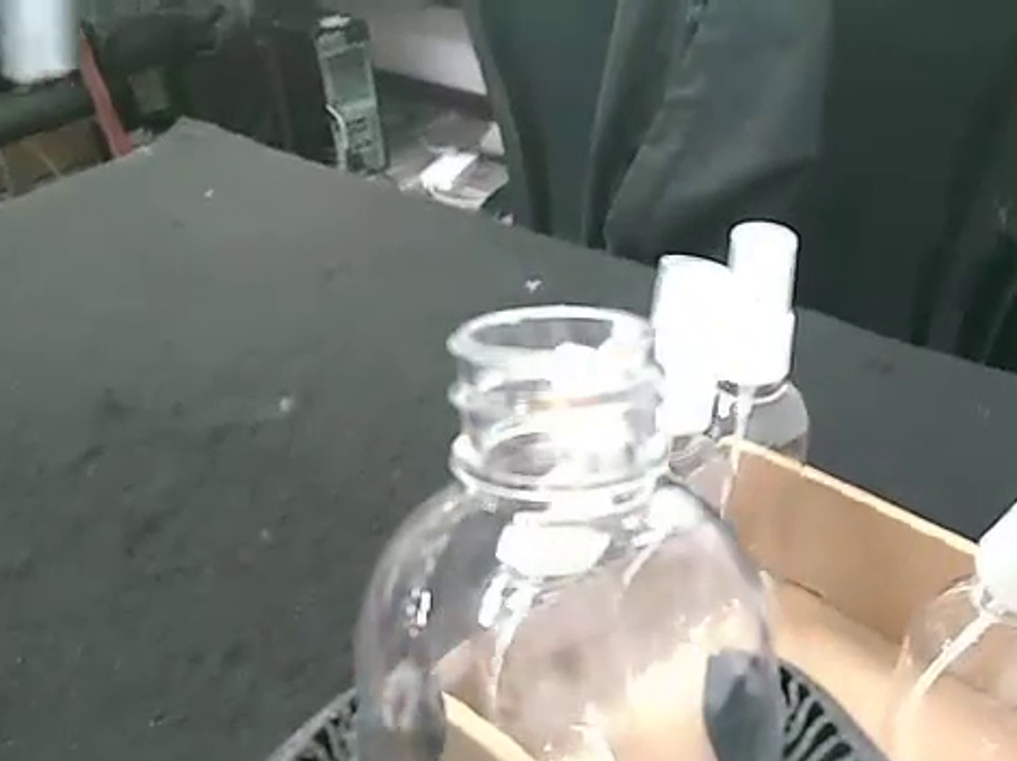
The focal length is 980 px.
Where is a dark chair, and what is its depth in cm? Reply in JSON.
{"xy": [810, 130], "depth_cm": 66.3}
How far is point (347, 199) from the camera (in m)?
0.545
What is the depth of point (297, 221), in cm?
53.0
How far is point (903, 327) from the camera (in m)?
0.816
